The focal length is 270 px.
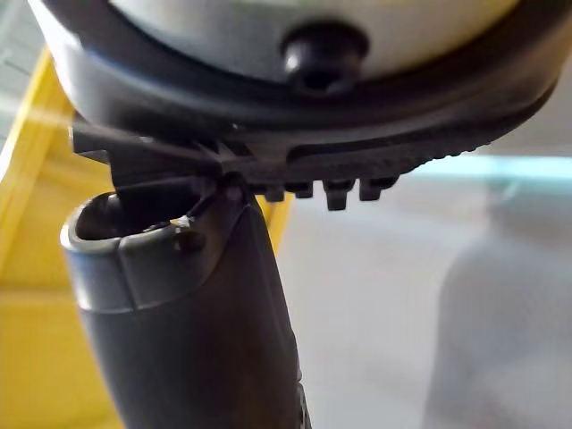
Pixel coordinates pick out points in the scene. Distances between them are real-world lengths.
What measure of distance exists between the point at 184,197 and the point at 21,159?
0.15 metres

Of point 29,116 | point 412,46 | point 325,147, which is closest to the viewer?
point 412,46

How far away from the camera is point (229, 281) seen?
63 millimetres

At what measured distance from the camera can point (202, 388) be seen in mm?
64

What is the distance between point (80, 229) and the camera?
0.206 ft

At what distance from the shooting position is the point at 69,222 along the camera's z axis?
6.7 centimetres

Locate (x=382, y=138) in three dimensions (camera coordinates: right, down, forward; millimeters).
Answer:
(23, -21, 70)

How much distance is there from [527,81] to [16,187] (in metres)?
0.22

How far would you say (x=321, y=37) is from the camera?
0.05m

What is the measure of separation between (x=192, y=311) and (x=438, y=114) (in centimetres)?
7.3

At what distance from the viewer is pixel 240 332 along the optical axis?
65mm

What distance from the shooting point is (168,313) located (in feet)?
0.20

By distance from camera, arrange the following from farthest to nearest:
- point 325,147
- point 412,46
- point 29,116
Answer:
point 29,116 → point 325,147 → point 412,46

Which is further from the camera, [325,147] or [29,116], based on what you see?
[29,116]

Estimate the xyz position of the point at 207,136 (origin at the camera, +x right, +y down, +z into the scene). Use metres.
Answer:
(-0.020, -0.020, 0.066)

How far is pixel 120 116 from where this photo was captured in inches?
2.46

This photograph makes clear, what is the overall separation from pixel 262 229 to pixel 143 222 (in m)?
0.03

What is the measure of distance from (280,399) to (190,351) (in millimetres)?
28

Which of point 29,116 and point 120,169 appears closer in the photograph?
point 120,169

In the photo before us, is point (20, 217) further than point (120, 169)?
Yes

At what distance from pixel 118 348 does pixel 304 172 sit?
2.58 inches

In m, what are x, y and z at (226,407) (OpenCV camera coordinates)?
(-0.016, 0.047, 0.067)

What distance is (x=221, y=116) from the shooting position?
6.0 cm
